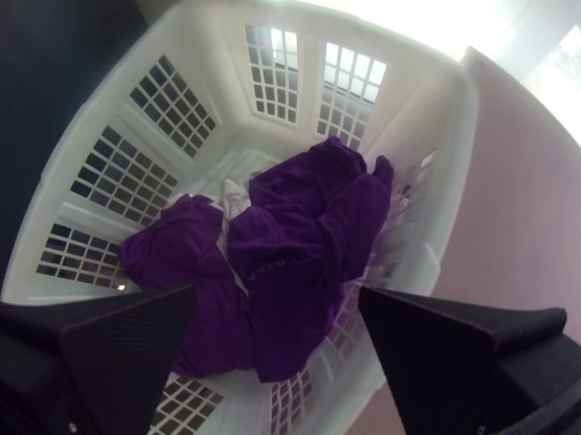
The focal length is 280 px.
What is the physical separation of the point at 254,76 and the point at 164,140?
0.176 m

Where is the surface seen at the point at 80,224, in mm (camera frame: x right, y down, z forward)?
(-288, 8, 303)

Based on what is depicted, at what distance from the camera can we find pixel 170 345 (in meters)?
0.084

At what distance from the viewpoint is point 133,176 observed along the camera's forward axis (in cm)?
37.3

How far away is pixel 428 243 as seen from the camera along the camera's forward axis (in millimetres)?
189

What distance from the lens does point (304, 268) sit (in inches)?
13.99

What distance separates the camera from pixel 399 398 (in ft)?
0.240

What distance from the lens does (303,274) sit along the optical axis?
35.5 cm

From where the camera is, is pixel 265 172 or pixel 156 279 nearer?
pixel 156 279

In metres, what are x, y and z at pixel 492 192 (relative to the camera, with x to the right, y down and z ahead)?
(0.209, -0.026, 0.231)

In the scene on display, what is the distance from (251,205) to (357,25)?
11.84 inches

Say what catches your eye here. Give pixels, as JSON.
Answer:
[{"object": "dark cloth", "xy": [288, 314]}]

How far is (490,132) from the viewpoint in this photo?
0.808 ft

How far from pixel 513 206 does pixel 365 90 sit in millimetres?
230

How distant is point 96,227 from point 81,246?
38 mm

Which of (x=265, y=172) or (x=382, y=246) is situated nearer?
(x=382, y=246)

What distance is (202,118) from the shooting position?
1.469 feet

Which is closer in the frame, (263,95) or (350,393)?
(350,393)
